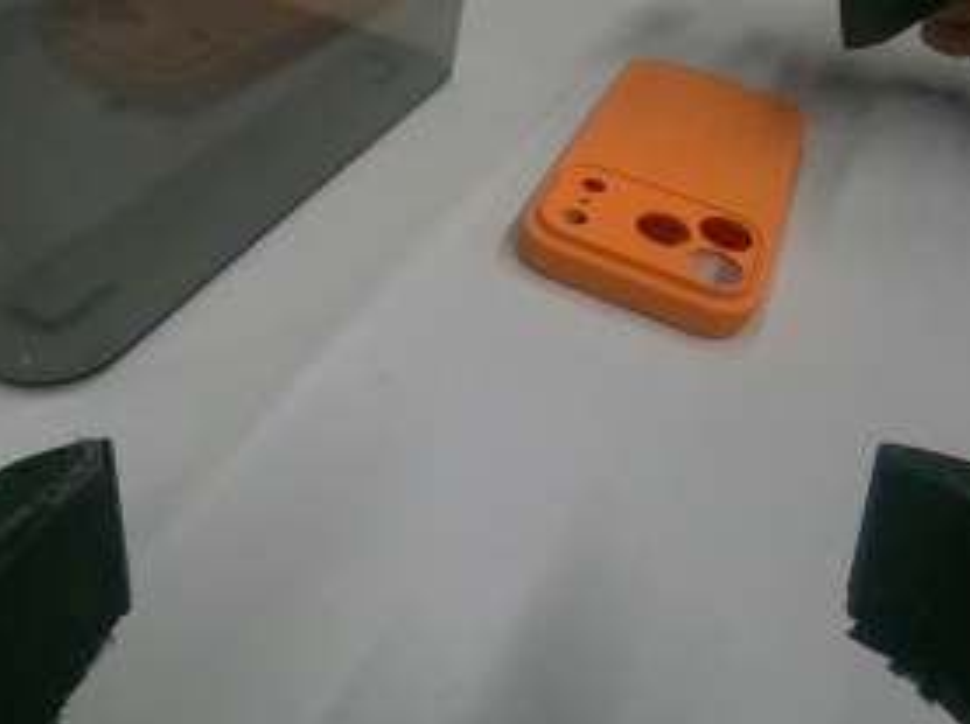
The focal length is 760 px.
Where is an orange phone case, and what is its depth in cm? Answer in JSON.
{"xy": [653, 215], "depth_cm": 23.6}
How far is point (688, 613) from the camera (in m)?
0.16
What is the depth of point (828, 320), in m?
0.23
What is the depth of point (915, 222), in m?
0.28
